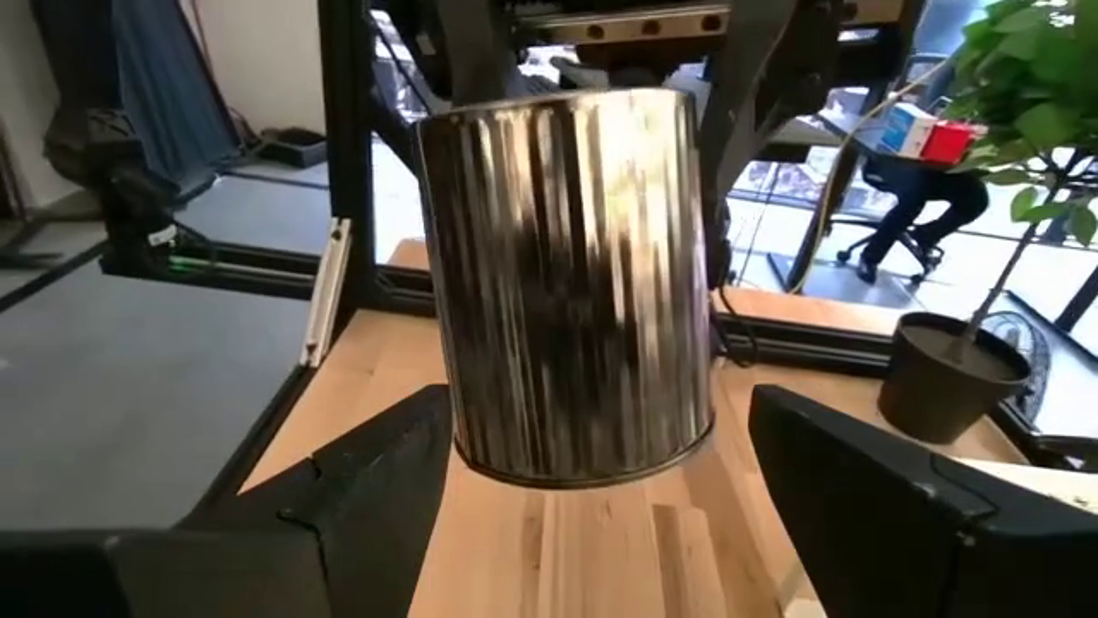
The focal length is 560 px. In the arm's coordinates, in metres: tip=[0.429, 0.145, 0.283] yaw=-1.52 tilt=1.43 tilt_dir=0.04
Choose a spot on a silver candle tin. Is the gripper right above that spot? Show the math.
Silver candle tin: pixel (567, 284)
Going straight down, the gripper lands at: (609, 431)
Offset right in the image: about -0.011 m
Offset up in the image: about 0.011 m
Image right, in the arm's axes = (cos(yaw), sin(yaw)) = (cos(-1.52), sin(-1.52)) = (0.051, -0.999)
Image up, in the arm's axes = (-sin(yaw), cos(yaw)) = (0.999, 0.051)
Move = offset right * image right + offset up * image up = -0.011 * (0.051, -0.999) + 0.011 * (0.999, 0.051) = (0.010, 0.012) m
New position = tip + move = (0.429, 0.145) + (0.010, 0.012) = (0.439, 0.157) m
Length of the move = sqrt(0.010^2 + 0.012^2) = 0.016 m
Lined up (within 0.02 m)? 0.016 < 0.02, so yes
